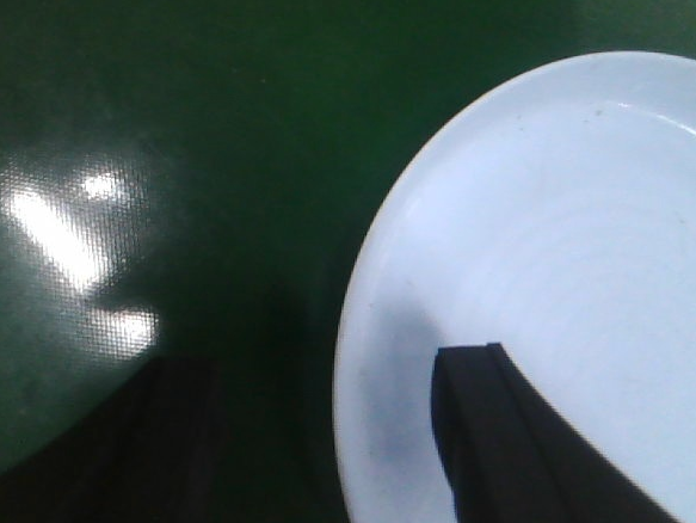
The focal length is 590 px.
Give the depth of the point at (x=461, y=146) relative to the camera. In meters, please.
=> 0.170 m
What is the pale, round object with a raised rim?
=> It is a plate or a shallow dish.
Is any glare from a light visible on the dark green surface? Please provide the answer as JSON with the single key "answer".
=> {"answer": "yes"}
What's the additional depth of the pale blue plate at (x=579, y=253) compared with the point at (x=26, y=374), in meters?
=> 0.034 m
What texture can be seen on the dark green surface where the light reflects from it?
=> A fine, grid-like texture
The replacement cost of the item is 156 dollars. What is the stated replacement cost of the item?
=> 156 dollars
